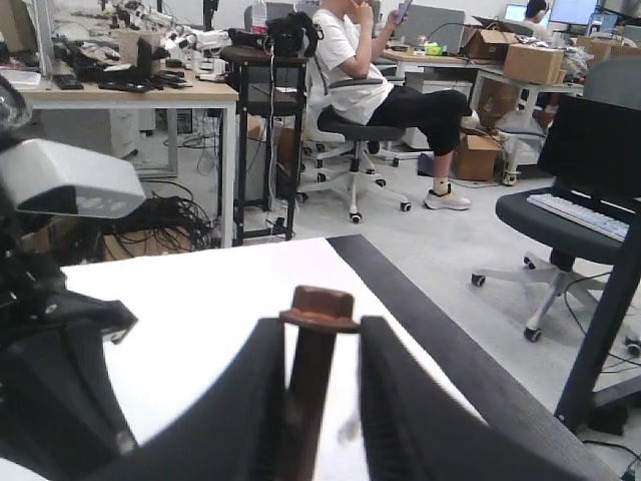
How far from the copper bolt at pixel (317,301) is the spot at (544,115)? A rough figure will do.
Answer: ~341 centimetres
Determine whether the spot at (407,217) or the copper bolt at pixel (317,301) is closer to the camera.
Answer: the copper bolt at pixel (317,301)
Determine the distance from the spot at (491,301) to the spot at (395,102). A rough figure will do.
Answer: ~98 centimetres
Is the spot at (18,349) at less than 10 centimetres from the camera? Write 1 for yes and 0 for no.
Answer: 0
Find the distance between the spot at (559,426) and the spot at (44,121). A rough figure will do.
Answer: ~265 centimetres
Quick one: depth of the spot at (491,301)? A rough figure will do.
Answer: ~191 centimetres
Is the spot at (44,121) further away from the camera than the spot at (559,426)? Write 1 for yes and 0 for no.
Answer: 1
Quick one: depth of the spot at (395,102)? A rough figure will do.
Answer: ~228 centimetres
